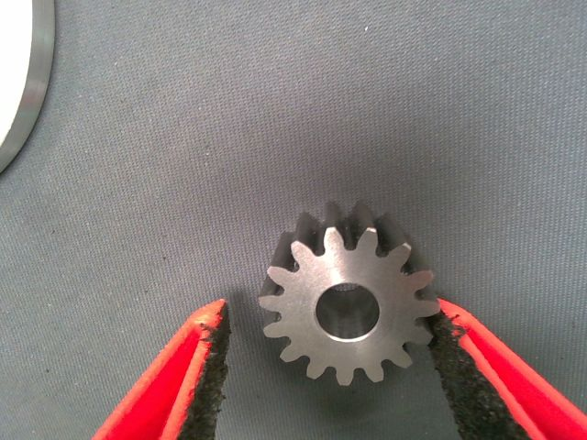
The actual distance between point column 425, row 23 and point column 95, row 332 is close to 14 centimeters.
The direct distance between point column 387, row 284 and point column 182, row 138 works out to 7 centimeters.
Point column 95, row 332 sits 12 centimeters from the camera.
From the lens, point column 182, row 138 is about 10 centimeters away.
